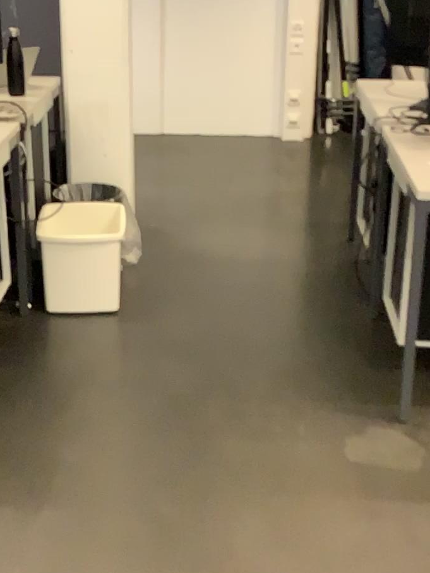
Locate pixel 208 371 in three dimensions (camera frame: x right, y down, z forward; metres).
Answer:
(-0.02, 0.28, 3.33)

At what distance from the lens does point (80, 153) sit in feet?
14.0

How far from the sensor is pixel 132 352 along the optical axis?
3454 millimetres

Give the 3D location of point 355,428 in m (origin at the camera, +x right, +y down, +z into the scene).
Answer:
(0.41, 0.42, 3.00)

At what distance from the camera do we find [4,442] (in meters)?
2.89

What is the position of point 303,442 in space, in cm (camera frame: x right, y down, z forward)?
(25, 45, 293)

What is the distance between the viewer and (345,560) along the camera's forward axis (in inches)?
95.7

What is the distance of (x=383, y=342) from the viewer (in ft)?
11.5

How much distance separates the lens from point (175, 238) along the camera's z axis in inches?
178

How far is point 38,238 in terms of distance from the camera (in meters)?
3.59

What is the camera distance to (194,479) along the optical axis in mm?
2737

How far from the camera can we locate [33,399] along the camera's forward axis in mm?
3129
